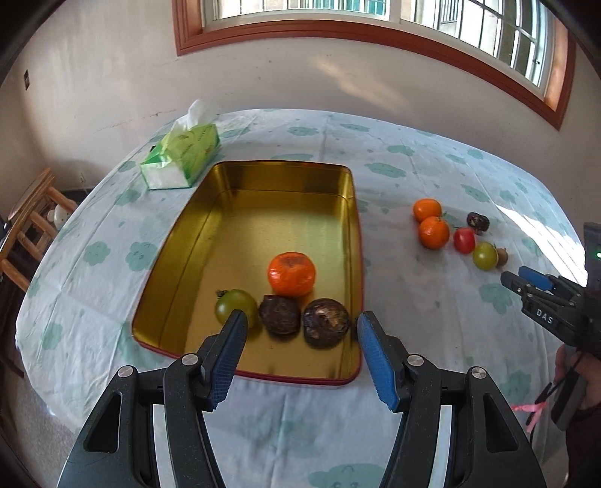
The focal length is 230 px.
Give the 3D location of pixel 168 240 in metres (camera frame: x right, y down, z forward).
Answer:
(-0.125, -0.013, 0.192)

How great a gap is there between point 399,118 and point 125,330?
0.88 m

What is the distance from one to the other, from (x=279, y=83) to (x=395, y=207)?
2.125ft

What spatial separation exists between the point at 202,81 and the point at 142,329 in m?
0.89

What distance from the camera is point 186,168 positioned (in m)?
0.30

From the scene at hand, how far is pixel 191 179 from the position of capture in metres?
0.31

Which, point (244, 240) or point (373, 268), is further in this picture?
point (244, 240)

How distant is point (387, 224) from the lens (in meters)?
0.27

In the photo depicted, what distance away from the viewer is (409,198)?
0.31 meters

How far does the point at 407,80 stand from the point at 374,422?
84.3 centimetres

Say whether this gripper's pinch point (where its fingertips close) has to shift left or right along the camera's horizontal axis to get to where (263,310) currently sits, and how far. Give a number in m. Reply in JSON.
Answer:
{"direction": "left", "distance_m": 0.030}

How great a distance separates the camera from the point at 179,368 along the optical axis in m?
0.07

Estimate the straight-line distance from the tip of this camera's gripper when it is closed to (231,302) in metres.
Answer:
0.07

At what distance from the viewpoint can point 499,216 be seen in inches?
11.81

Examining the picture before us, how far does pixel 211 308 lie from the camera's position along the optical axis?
205mm

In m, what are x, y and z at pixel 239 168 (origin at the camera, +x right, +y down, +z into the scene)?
(-0.080, -0.111, 0.277)

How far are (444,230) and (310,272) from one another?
16.7cm

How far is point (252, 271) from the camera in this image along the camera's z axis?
0.755 feet

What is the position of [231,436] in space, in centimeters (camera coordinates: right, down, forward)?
(-5.6, 14.6, 13.6)

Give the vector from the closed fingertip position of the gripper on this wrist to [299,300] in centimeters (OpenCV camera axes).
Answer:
(-0.1, 0.8, 8.0)

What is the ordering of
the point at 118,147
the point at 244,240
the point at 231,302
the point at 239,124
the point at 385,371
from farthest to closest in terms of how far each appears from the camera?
1. the point at 118,147
2. the point at 239,124
3. the point at 244,240
4. the point at 231,302
5. the point at 385,371

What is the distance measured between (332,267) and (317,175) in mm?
121

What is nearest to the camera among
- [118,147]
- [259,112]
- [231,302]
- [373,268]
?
[231,302]

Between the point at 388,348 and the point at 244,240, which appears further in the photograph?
the point at 244,240

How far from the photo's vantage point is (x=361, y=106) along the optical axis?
0.64 m

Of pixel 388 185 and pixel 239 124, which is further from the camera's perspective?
pixel 239 124

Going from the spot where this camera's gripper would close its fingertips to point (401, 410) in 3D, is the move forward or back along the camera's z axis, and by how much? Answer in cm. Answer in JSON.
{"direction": "back", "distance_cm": 7.1}
